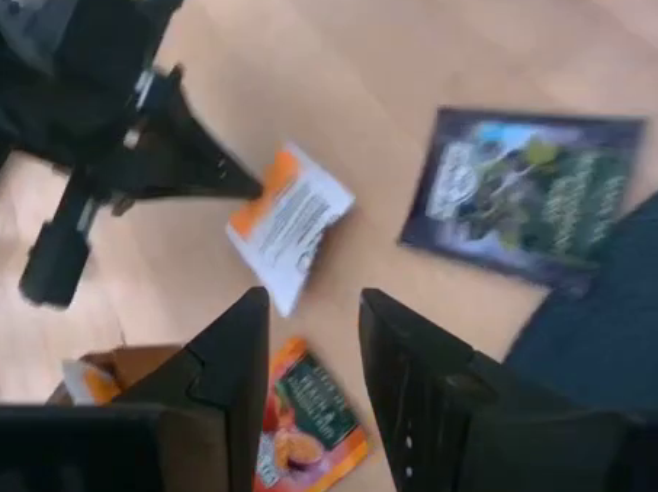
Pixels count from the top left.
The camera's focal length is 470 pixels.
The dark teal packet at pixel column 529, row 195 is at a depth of 18.1 centimeters.
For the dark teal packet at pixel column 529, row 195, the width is 7.5 centimeters.
